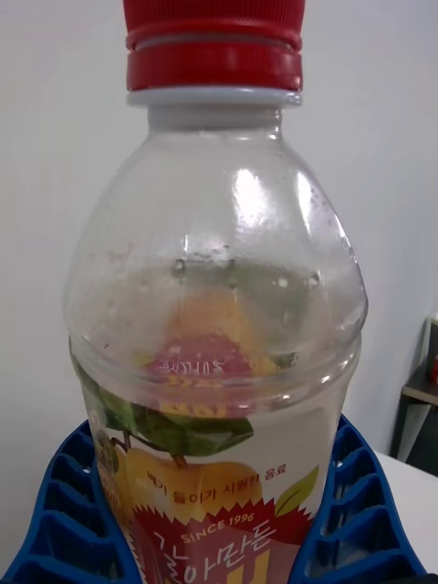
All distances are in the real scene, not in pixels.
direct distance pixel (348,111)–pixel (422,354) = 129.8 cm
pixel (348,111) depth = 44.0 cm
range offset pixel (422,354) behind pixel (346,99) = 101.7 cm
